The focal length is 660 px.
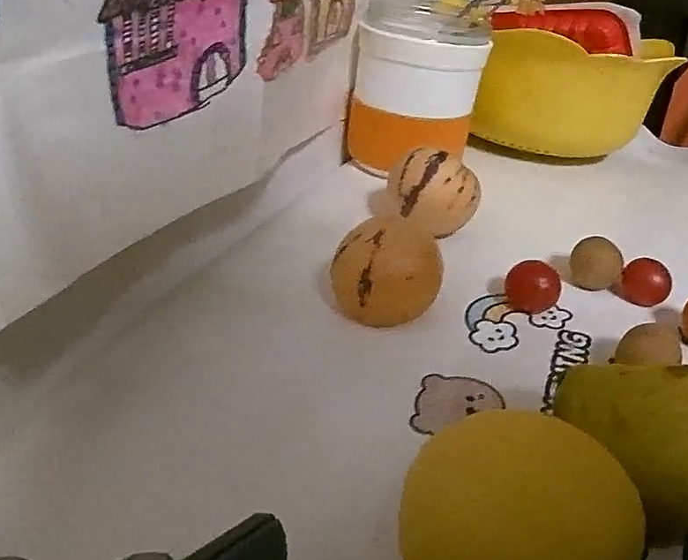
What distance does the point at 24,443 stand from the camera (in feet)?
0.630

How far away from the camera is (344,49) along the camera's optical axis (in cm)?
38.4

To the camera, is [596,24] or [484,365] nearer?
[484,365]

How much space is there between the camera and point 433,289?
0.265m

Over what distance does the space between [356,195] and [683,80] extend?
0.601 metres

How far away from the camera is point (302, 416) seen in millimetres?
217

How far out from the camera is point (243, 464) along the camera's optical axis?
0.195 m

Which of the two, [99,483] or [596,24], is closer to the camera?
[99,483]

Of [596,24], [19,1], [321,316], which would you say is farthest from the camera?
[596,24]

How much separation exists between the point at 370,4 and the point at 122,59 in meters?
0.228

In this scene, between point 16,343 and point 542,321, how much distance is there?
21.4cm

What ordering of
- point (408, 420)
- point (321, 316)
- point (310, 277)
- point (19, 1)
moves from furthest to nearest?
point (310, 277)
point (321, 316)
point (408, 420)
point (19, 1)

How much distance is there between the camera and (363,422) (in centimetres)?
21.6

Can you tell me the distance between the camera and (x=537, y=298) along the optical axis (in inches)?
10.95

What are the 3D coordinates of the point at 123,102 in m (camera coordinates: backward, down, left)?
(-0.214, -0.062, 0.079)

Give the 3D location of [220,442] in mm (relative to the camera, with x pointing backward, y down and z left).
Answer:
(-203, 50, 40)

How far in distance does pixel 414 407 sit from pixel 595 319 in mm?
114

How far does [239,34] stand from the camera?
25.8 centimetres

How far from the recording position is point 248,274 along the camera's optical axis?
29.5cm

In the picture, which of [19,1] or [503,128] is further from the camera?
[503,128]

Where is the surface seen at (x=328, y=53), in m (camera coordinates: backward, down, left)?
(-0.360, -0.129, 0.013)

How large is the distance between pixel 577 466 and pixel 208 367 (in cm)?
14.5

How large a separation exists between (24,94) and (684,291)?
1.052ft
